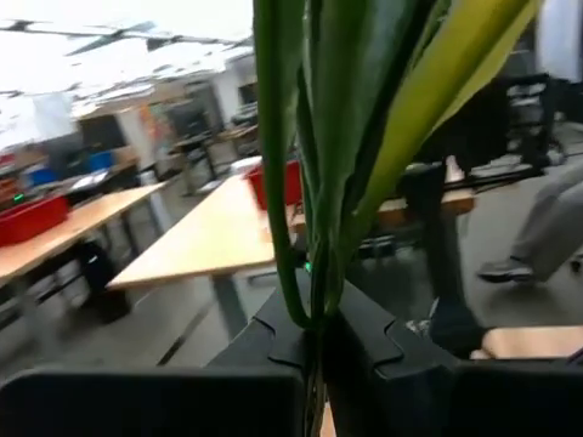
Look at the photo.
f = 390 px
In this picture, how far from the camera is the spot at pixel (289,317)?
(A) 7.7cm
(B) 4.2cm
A
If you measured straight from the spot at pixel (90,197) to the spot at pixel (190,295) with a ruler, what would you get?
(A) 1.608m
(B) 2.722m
A
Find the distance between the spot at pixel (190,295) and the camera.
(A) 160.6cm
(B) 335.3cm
B
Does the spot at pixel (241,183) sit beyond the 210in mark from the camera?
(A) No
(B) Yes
A
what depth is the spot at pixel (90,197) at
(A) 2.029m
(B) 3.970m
B
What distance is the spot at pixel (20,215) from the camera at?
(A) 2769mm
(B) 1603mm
A
